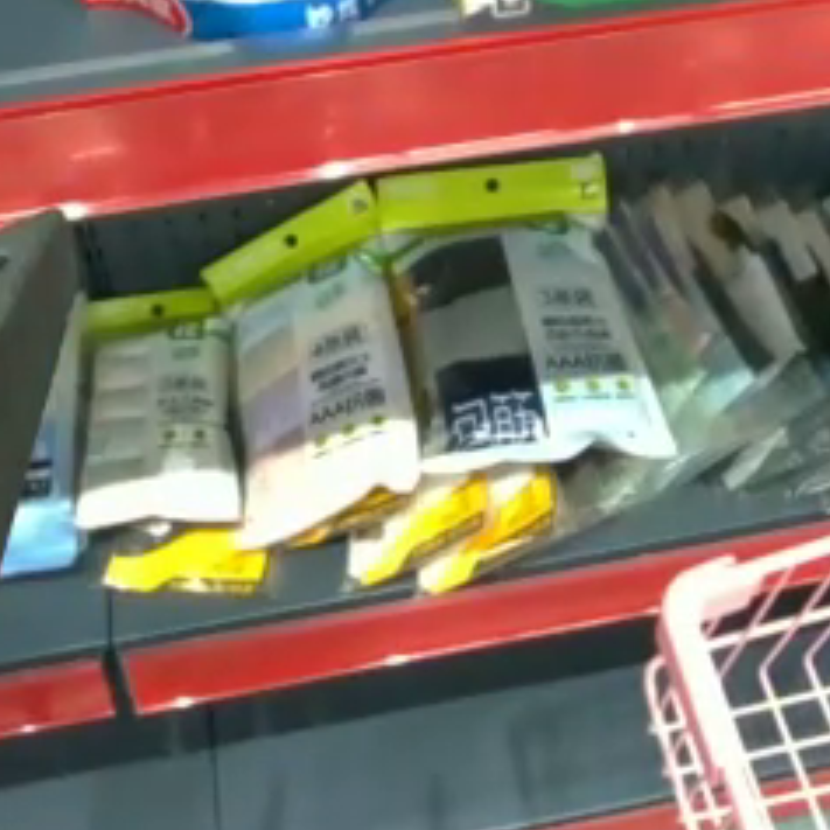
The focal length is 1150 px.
<question>What would you say the width of the white pack at (155, 443) is?
(A) 0.055 m
(B) 0.082 m
(C) 0.121 m</question>
<answer>B</answer>
<question>What depth does the camera see the white pack at (155, 443) at?
(A) 1.169 m
(B) 0.679 m
(C) 0.395 m</question>
<answer>B</answer>
